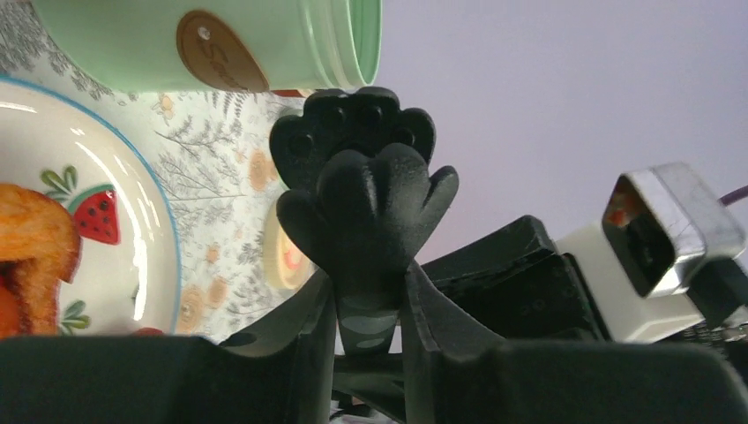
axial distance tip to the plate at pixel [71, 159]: 64 mm
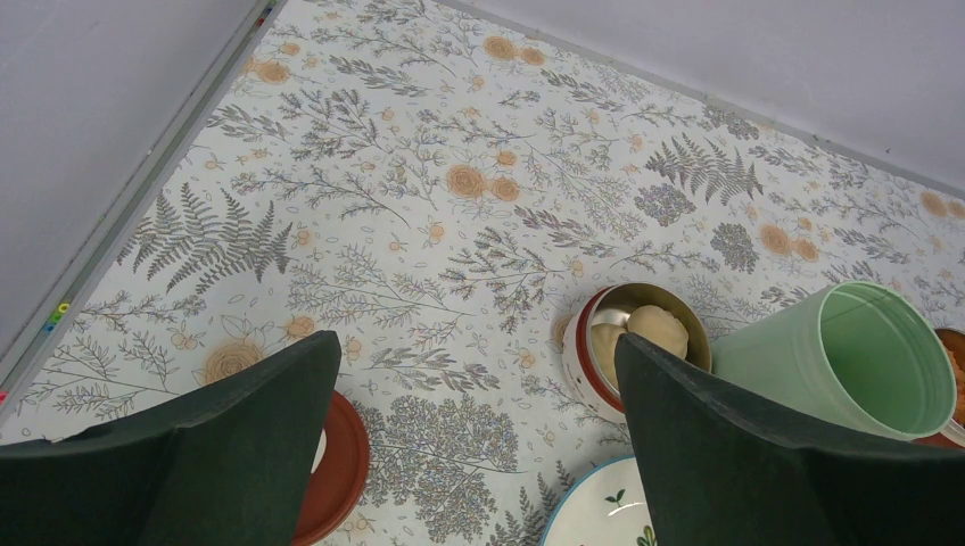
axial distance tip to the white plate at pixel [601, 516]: 18 mm
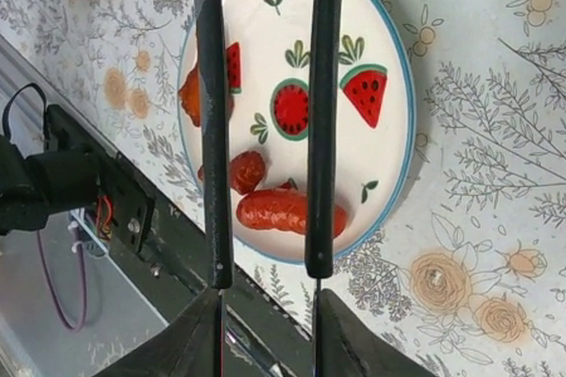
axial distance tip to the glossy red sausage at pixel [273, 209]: 164 mm
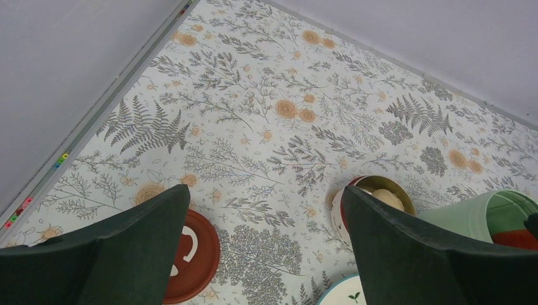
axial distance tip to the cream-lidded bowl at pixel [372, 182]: 151 mm
